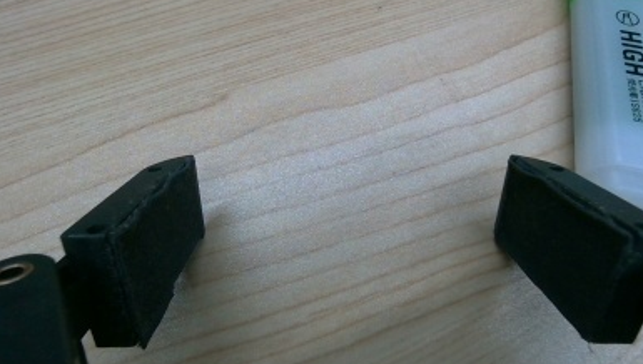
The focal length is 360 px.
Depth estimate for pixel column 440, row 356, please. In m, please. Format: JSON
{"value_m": 0.089}

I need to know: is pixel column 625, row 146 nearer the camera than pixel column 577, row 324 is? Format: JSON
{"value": false}

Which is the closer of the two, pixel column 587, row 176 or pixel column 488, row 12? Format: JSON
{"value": "pixel column 587, row 176"}

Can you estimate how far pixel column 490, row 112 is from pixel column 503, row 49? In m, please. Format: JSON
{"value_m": 0.029}

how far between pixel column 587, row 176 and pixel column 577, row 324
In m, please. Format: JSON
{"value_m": 0.049}

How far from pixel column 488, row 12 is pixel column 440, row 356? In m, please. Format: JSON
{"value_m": 0.123}

